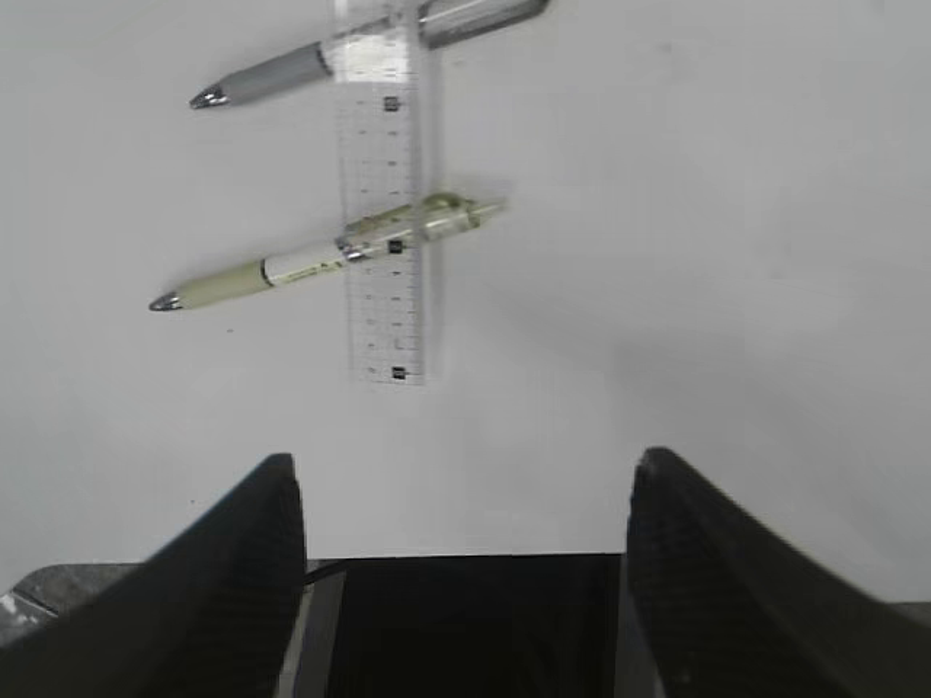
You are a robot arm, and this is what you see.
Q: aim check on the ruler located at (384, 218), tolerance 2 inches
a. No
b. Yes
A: b
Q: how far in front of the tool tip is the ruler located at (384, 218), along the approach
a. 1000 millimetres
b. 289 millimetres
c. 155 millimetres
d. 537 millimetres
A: c
